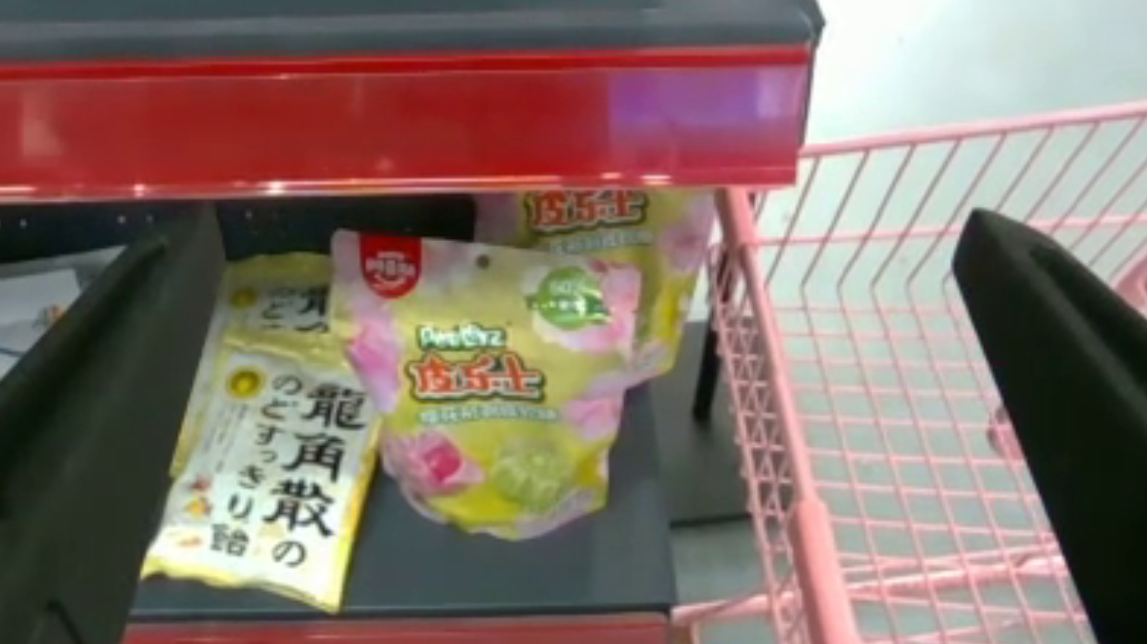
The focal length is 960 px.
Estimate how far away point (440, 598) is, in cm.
61.5
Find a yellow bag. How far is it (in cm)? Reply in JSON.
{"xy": [487, 332], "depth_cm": 53.6}
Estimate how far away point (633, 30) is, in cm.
26.9
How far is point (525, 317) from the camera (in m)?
0.527
